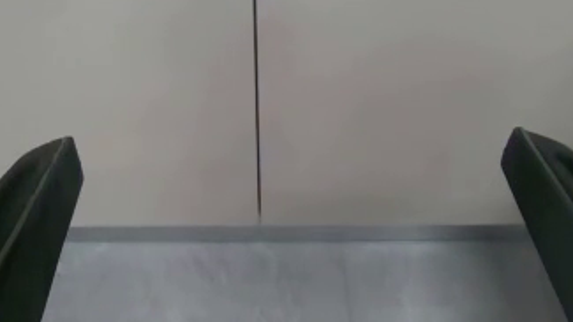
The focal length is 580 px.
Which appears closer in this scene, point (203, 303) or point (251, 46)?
point (251, 46)

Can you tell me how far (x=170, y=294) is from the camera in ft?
2.822

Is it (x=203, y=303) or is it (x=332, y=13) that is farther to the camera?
(x=203, y=303)

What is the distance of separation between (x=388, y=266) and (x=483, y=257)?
15.2cm

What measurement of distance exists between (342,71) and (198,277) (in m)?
0.449

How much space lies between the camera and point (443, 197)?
0.751 m

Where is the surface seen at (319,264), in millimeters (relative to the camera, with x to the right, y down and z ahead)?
(51, 163, 902)

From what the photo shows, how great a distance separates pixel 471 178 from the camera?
72.1cm

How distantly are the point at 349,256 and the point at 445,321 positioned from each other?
6.74 inches

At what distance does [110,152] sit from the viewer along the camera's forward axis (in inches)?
26.12

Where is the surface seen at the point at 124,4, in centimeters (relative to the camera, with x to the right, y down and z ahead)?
(-14.7, -14.2, 51.3)

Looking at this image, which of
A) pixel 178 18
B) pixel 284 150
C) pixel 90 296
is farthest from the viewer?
pixel 90 296

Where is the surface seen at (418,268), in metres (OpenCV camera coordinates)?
(0.204, 0.167, 0.898)

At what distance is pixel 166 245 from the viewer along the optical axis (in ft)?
3.018

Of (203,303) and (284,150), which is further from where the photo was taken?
(203,303)

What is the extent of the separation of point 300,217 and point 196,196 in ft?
0.470

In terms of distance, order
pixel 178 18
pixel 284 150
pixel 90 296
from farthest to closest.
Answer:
pixel 90 296
pixel 284 150
pixel 178 18

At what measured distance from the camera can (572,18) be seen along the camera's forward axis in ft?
1.784

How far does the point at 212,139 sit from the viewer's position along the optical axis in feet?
2.141

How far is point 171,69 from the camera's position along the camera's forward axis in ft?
1.877

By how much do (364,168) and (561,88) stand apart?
0.227 meters

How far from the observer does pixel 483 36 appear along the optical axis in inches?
21.86

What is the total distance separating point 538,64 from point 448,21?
0.113 meters
